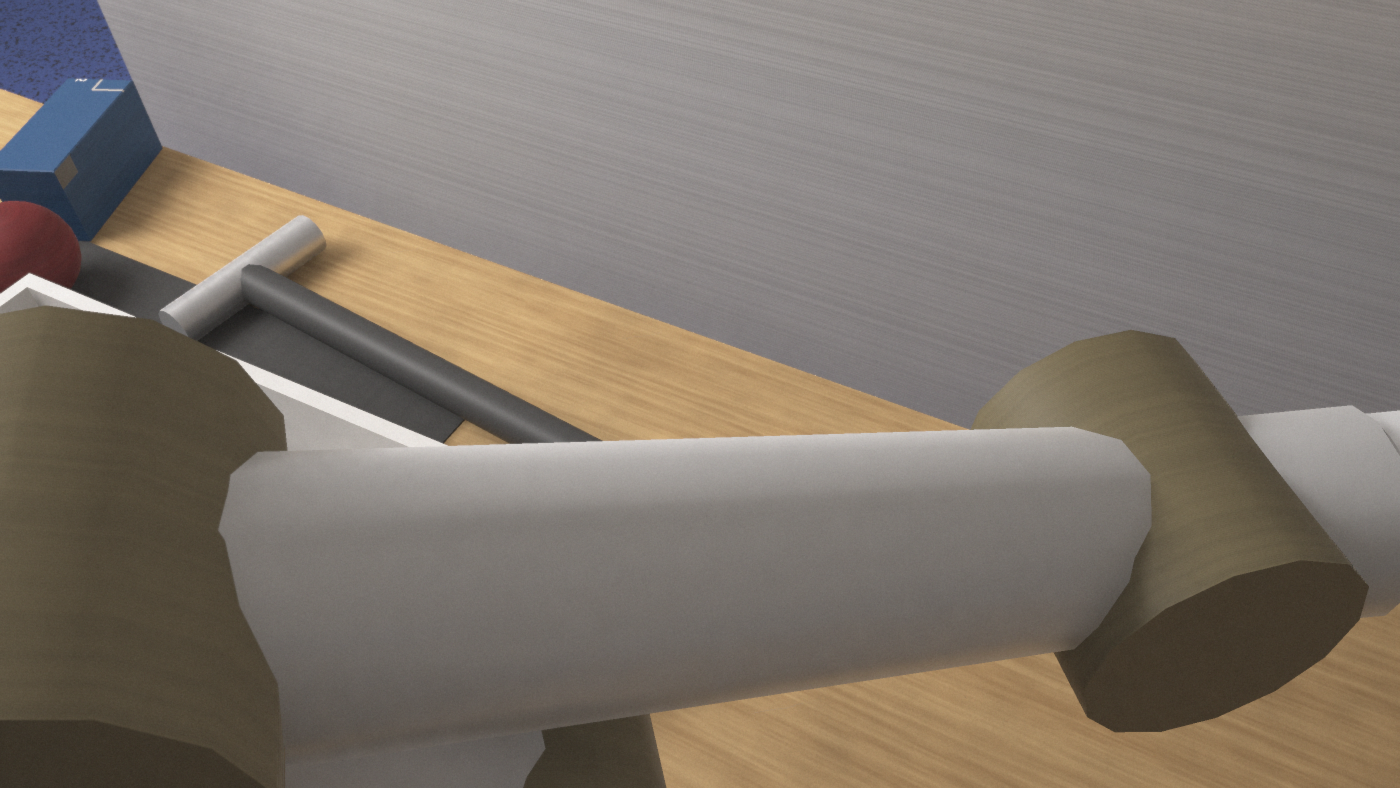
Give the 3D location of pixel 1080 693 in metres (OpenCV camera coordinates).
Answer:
(0.119, 0.093, 0.365)

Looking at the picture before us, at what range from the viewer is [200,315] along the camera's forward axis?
70.7 centimetres

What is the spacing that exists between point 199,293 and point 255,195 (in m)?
0.14

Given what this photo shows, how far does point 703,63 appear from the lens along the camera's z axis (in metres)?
0.95

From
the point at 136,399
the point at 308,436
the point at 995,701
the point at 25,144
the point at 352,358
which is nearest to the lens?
the point at 136,399

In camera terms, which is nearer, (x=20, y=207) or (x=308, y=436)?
(x=308, y=436)

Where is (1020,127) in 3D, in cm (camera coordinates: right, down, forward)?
(23.2, -19.3, 84.5)

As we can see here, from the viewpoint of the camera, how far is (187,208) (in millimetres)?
820

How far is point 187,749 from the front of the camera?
0.653ft

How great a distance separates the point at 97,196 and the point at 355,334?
0.856 ft

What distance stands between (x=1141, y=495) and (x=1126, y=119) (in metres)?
0.53

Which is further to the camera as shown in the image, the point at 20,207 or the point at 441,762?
the point at 20,207

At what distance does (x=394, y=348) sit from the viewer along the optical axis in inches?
26.39

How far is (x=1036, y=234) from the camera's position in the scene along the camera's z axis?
899 mm

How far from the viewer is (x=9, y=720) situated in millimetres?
182

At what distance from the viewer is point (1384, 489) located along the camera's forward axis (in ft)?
1.18

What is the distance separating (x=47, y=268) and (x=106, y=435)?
0.57m

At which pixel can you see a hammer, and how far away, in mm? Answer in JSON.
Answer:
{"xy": [355, 336], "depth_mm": 681}
